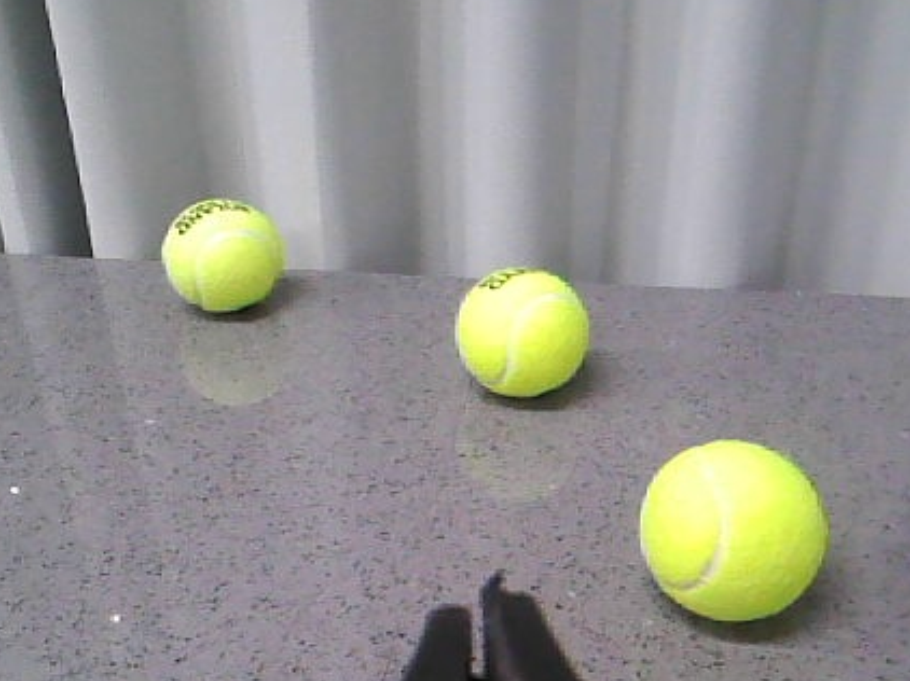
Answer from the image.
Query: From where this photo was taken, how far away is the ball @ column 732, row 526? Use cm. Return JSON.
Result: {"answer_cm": 36.6}
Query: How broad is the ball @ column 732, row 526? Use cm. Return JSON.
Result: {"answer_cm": 6.7}
